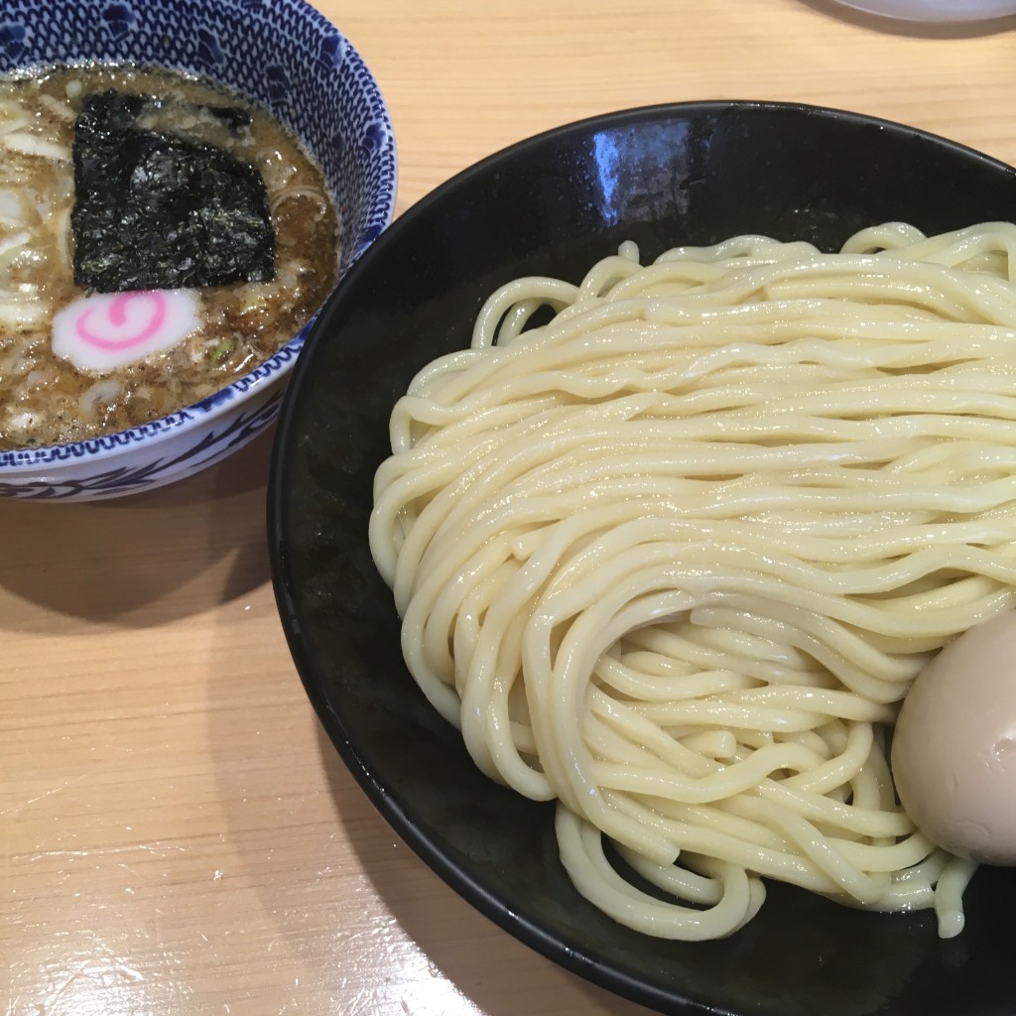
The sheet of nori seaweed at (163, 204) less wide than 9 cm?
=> Yes.
